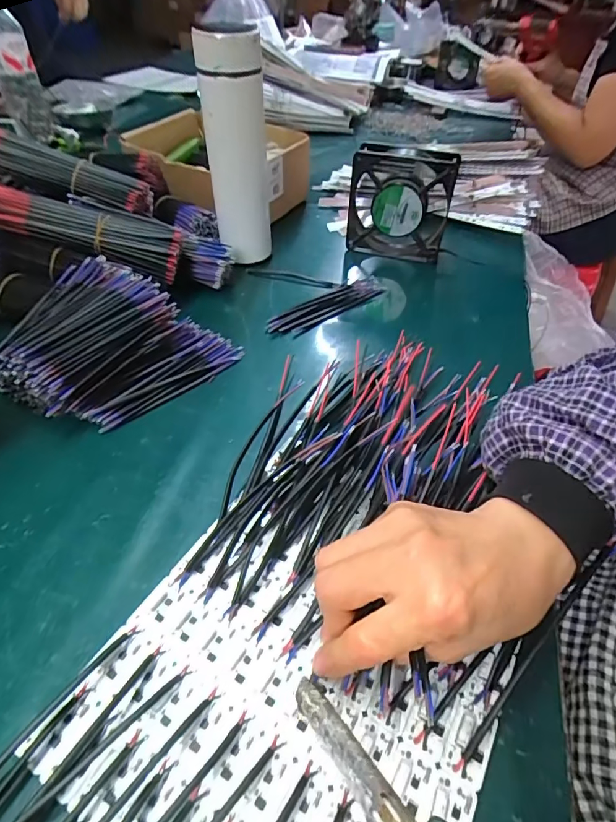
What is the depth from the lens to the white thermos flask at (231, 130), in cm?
49.9
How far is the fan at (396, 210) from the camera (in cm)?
55.7
